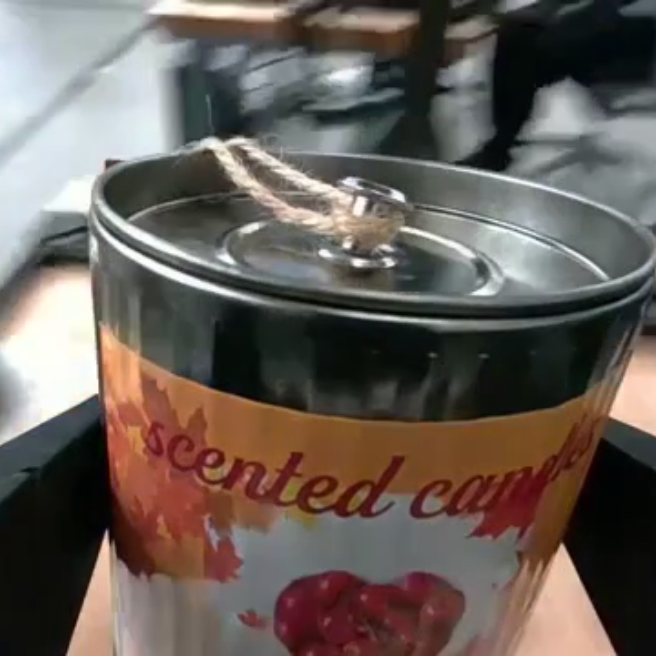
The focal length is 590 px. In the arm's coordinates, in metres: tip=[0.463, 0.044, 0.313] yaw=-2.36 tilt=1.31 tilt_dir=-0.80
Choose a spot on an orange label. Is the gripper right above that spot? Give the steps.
Orange label: pixel (323, 534)
Going straight down, the gripper lands at: (332, 435)
Offset right in the image ~ -0.005 m
Offset up in the image ~ -0.037 m
Image right, in the arm's axes = (cos(yaw), sin(yaw)) = (cos(-2.36), sin(-2.36)) = (-0.710, -0.704)
Image up, in the arm's axes = (-sin(yaw), cos(yaw)) = (0.704, -0.710)
Move = offset right * image right + offset up * image up = -0.005 * (-0.710, -0.704) + (-0.037) * (0.704, -0.710) = (-0.022, 0.030) m
New position = tip + move = (0.463, 0.044) + (-0.022, 0.030) = (0.441, 0.074) m
Distance to move = sqrt((-0.022)**2 + 0.030**2) = 0.037 m
Lined up (within 0.02 m)? 0.037 >= 0.02, so no
